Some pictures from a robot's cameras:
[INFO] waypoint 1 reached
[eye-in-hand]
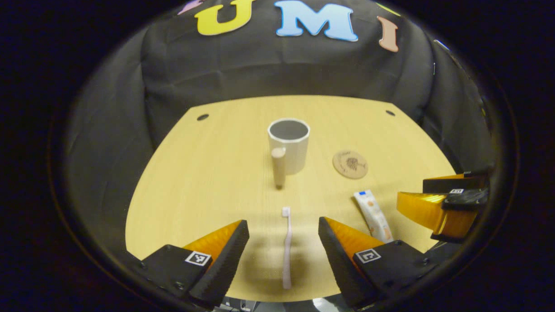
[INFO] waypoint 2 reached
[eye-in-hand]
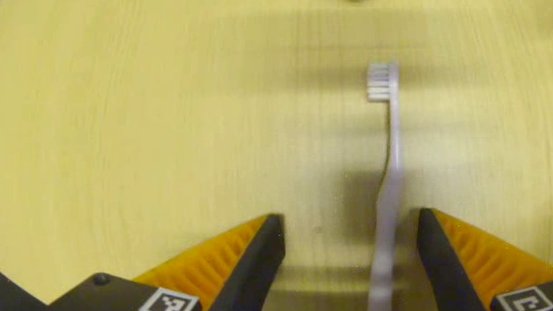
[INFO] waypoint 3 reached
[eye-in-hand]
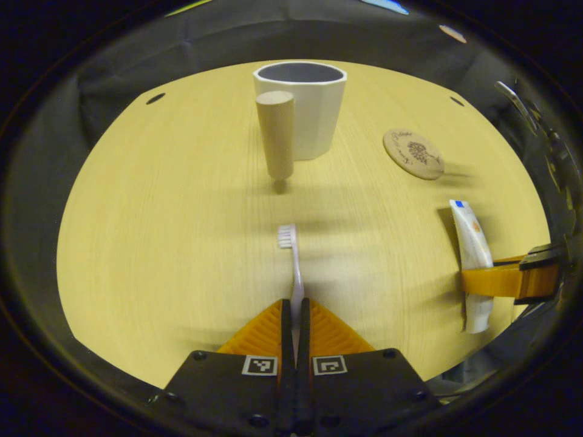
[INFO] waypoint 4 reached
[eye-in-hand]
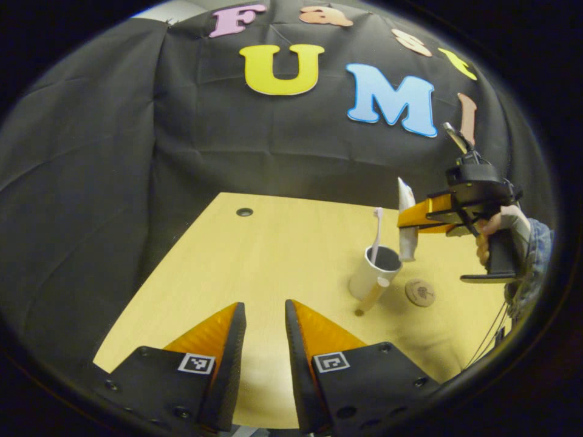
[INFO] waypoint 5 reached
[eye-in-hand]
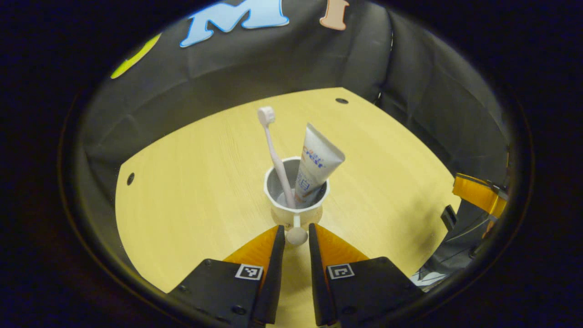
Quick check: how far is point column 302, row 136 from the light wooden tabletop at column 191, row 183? A string stretched from point column 302, row 136 to the light wooden tabletop at column 191, row 183 would measure 0.327 m.
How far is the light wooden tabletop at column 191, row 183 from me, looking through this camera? The range from the camera to the light wooden tabletop at column 191, row 183 is 0.300 m.
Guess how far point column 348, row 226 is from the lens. Looking through the camera, point column 348, row 226 is about 0.245 m away.
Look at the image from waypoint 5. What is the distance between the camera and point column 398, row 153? Point column 398, row 153 has a depth from the camera of 0.355 m.
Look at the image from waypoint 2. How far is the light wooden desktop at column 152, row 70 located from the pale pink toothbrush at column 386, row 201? The segment joining the light wooden desktop at column 152, row 70 and the pale pink toothbrush at column 386, row 201 has a length of 0.168 m.
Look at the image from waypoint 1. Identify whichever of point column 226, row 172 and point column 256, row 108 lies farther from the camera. Between point column 226, row 172 and point column 256, row 108, the object deeper in the scene is point column 256, row 108.
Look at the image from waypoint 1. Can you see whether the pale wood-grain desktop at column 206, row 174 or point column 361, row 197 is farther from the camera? Measured from the camera, the farther of the pale wood-grain desktop at column 206, row 174 and point column 361, row 197 is the pale wood-grain desktop at column 206, row 174.
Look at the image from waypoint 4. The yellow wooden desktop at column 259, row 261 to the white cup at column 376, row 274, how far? The direct distance between the yellow wooden desktop at column 259, row 261 and the white cup at column 376, row 274 works out to 0.276 m.
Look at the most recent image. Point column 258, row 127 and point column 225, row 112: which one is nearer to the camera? Comparing how far point column 258, row 127 and point column 225, row 112 are from the camera, the nearer is point column 258, row 127.
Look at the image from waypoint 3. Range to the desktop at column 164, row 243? Relative to the camera, the desktop at column 164, row 243 sits at a depth of 0.173 m.
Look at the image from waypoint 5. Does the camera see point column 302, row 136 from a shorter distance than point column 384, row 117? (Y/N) Y.
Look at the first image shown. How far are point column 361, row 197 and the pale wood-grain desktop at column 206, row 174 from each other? As the crow flies, point column 361, row 197 to the pale wood-grain desktop at column 206, row 174 is 0.359 m.
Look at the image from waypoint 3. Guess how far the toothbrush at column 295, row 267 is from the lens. The toothbrush at column 295, row 267 lies at roughly 0.159 m from the camera.
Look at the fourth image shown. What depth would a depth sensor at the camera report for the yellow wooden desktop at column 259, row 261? From where the picture was taken, the yellow wooden desktop at column 259, row 261 is about 0.464 m away.
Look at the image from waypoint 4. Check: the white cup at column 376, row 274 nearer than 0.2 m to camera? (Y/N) N.
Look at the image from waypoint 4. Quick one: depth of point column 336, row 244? Measured from the camera, point column 336, row 244 is 0.560 m away.
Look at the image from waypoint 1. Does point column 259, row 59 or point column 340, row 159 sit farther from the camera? Comparing how far point column 259, row 59 and point column 340, row 159 are from the camera, the farther is point column 259, row 59.
